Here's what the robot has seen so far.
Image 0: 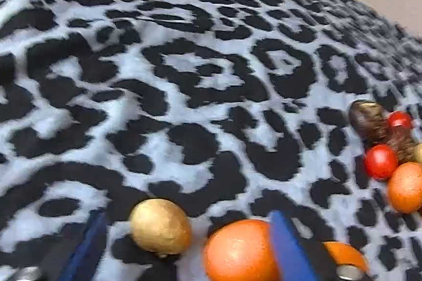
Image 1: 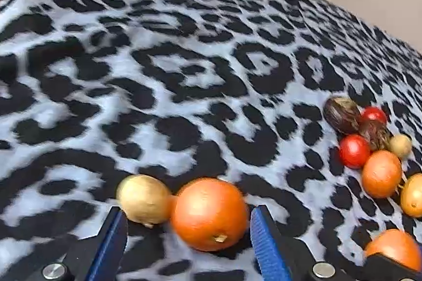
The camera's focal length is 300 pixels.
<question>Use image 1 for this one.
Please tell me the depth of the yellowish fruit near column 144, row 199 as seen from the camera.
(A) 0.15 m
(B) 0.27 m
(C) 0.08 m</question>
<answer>A</answer>
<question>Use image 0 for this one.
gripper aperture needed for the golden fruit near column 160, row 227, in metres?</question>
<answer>0.03 m</answer>
